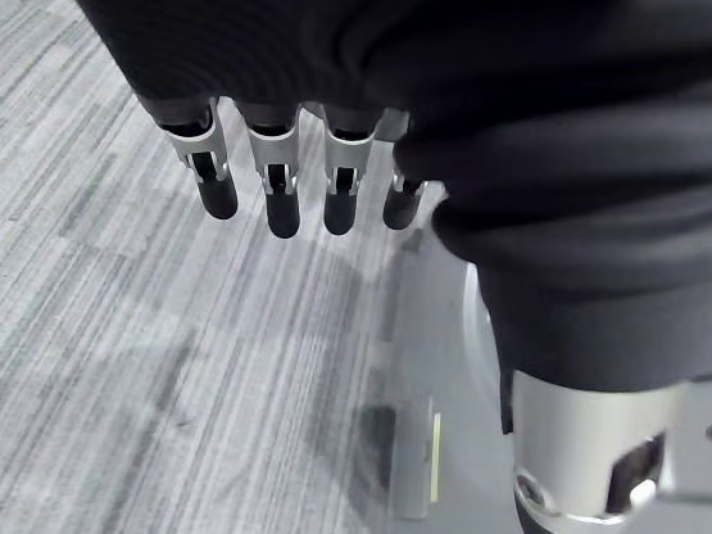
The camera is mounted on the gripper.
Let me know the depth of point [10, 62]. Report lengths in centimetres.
Close to 70.3 centimetres.
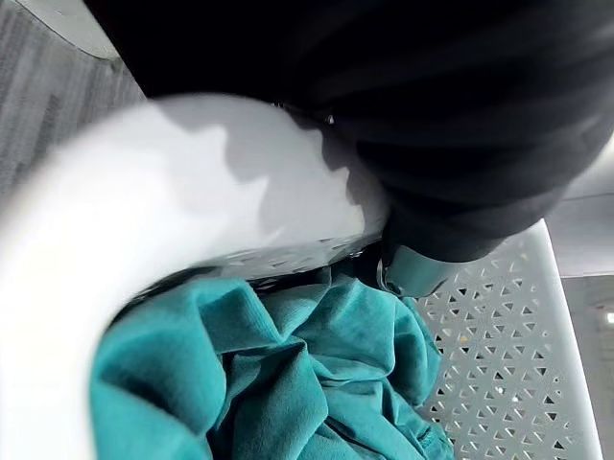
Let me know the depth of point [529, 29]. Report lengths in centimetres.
Close to 3.8 centimetres.
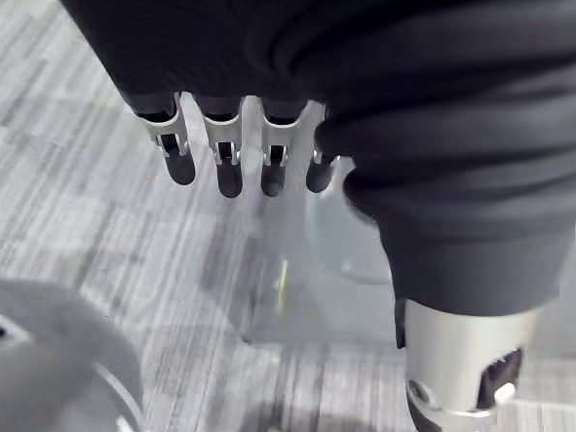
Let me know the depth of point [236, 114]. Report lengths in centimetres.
Close to 13.2 centimetres.
